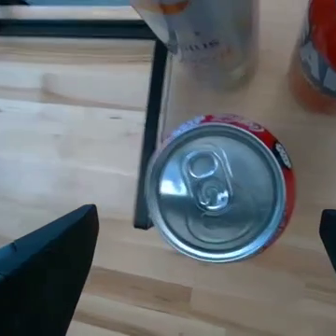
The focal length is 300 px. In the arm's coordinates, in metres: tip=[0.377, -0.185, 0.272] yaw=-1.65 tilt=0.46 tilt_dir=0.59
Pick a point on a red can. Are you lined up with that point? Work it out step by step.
Red can: at (220, 198)
Going straight down, the gripper lands at: (220, 217)
Offset right in the picture: about 0.000 m
Offset up in the picture: about 0.007 m
Picture right, in the arm's axes = (cos(yaw), sin(yaw)) = (cos(-1.65), sin(-1.65)) = (-0.079, -0.997)
Picture up, in the arm's axes = (-sin(yaw), cos(yaw)) = (0.997, -0.079)
Move = offset right * picture right + offset up * picture up = 0.000 * (-0.079, -0.997) + 0.007 * (0.997, -0.079) = (0.007, -0.001) m
Target = tip + move = (0.377, -0.185) + (0.007, -0.001) = (0.384, -0.186) m
Distance to move = sqrt(0.007^2 + (-0.001)^2) = 0.007 m
Lined up (within 0.02 m)? 0.007 < 0.02, so yes
